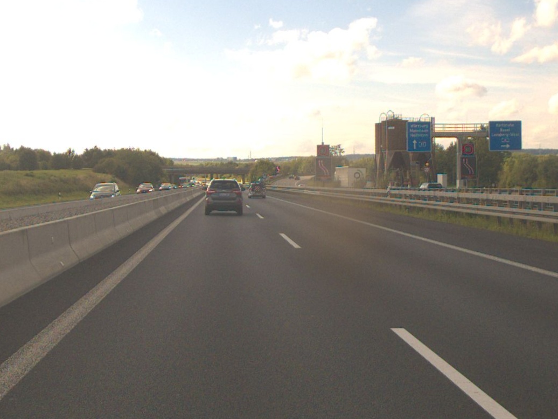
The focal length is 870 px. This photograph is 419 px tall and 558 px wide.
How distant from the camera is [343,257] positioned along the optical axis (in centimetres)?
1840

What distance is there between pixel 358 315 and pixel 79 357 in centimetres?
384

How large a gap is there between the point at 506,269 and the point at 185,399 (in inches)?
425

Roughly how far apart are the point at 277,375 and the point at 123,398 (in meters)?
1.38

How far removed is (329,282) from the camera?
44.8 feet

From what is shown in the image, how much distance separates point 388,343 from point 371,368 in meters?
1.27

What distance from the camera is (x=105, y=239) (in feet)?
67.5

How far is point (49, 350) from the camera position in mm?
7996

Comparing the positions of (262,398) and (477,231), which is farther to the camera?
(477,231)

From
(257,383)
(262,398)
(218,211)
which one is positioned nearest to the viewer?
(262,398)

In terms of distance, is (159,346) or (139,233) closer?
(159,346)

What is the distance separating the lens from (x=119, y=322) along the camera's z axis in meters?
9.70

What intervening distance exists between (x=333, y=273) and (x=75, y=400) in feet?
30.4

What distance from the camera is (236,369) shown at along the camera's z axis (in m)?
7.35

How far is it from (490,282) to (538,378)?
7.00 meters

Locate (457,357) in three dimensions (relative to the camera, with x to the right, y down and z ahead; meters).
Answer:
(1.60, 1.27, 7.95)

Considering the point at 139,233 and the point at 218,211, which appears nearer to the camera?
the point at 139,233

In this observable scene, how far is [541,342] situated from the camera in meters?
8.71

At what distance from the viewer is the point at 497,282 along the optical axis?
45.5 feet

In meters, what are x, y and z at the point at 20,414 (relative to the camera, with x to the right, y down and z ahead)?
(-1.73, 1.30, 5.78)

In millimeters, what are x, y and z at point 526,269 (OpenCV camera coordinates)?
(4442, 1033, 15905)

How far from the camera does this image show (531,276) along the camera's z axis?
585 inches

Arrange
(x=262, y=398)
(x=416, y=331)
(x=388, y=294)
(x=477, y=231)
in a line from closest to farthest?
(x=262, y=398), (x=416, y=331), (x=388, y=294), (x=477, y=231)
